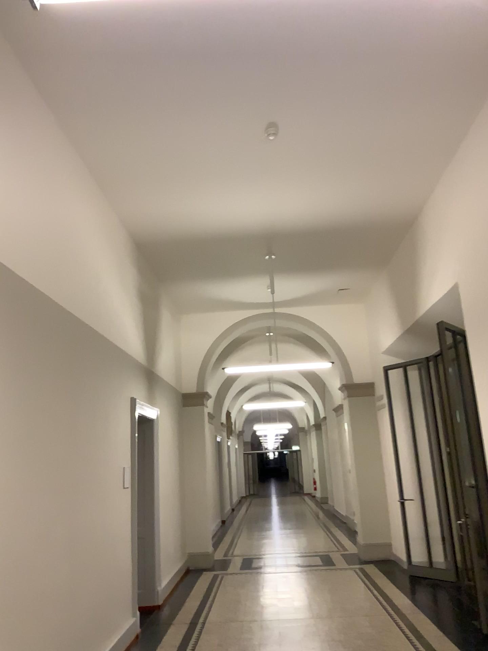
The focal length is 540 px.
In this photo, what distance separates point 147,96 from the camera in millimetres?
4191

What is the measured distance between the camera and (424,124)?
4.77 metres

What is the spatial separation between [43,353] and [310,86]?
9.31ft

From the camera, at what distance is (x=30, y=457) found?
347cm

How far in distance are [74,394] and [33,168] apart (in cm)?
176

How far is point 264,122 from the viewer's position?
462 cm

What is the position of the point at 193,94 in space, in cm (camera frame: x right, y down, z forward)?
(-39, -174, 420)

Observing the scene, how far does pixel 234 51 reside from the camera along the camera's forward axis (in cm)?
378

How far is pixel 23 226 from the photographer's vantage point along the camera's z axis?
3.62 m

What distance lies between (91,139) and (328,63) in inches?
82.6

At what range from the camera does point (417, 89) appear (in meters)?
4.30

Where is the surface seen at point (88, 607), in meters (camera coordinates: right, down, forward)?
(-1.25, 2.34, 4.38)

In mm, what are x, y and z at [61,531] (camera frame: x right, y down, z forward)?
(-1316, 1539, 3912)

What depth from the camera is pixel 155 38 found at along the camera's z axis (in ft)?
11.9

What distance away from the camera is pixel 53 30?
3535mm
